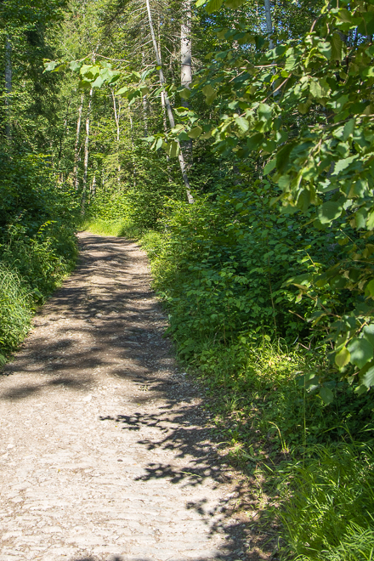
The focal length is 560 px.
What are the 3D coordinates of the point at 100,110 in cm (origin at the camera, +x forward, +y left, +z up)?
(3601, 579, 1149)

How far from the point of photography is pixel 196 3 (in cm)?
236

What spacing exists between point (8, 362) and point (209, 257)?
129 inches

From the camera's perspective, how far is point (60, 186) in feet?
57.7

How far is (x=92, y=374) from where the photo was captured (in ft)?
23.4

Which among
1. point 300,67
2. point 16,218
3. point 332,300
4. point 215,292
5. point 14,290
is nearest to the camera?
point 300,67

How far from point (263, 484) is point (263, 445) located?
469 mm

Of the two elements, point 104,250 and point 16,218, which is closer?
point 16,218

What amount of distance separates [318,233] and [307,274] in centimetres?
243

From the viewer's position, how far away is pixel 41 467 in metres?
4.76

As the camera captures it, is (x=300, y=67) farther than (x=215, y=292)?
No

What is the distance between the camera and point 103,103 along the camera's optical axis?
34.4 metres

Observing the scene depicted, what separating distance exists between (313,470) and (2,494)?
2.30 metres

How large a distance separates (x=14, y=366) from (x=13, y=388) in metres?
0.77

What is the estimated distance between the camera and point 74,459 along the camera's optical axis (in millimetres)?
4919

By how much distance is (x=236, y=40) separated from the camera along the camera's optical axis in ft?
9.58

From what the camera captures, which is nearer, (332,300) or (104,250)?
(332,300)

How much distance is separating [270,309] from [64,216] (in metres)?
10.6

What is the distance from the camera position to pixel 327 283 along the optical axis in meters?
2.95

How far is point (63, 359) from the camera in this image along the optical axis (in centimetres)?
766

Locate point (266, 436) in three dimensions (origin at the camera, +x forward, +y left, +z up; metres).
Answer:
(4.95, -0.63, -1.27)

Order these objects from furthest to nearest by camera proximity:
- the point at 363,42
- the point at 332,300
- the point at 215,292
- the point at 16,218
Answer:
1. the point at 16,218
2. the point at 215,292
3. the point at 332,300
4. the point at 363,42

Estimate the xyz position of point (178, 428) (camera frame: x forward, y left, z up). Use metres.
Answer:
(5.61, 0.10, -1.40)
